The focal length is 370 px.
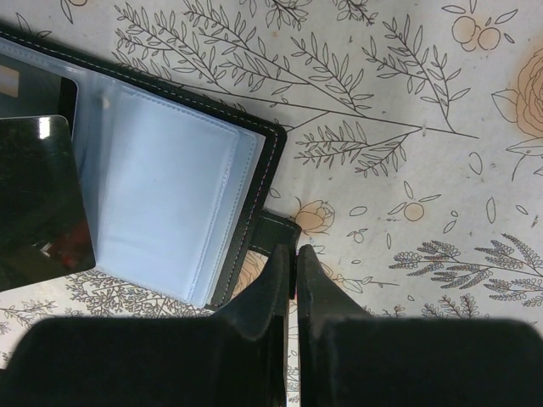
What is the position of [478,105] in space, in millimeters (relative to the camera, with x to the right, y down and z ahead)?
(85, -40, 144)

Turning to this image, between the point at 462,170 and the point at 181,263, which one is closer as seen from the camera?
the point at 462,170

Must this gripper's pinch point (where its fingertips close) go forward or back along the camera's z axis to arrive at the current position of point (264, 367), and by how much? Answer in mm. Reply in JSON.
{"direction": "back", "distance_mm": 101}

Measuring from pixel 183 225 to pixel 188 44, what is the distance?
78 millimetres

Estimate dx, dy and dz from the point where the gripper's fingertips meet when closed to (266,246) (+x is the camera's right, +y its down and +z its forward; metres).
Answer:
(-0.011, 0.001, 0.030)

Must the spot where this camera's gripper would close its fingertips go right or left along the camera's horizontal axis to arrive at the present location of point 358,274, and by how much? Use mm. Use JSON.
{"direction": "right", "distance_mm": 34}

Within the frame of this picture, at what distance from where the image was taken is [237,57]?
0.492ft

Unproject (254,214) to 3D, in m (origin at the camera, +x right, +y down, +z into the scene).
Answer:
(-0.008, 0.005, 0.167)

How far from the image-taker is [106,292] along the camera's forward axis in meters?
0.21

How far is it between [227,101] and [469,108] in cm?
10.0

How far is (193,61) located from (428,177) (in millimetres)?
112

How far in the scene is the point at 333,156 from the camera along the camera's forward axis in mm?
160

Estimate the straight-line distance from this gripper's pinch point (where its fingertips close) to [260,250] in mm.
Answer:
35

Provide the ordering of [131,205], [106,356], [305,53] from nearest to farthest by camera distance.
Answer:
1. [106,356]
2. [305,53]
3. [131,205]

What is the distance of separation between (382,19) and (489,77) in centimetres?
4.9

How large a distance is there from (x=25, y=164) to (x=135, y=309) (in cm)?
9.8

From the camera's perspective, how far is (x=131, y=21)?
150mm

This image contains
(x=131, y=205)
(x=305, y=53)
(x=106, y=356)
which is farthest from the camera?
(x=131, y=205)

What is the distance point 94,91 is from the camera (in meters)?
0.16

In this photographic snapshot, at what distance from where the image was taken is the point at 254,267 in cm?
18.6

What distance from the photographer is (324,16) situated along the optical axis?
140 mm

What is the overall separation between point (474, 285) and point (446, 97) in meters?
0.10

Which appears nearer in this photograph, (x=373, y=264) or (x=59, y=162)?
(x=59, y=162)

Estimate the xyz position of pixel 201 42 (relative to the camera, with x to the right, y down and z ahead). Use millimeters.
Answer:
(-28, -65, 150)

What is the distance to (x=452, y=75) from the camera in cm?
14.2

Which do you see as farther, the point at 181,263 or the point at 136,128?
the point at 181,263

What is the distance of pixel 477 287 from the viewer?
176 mm
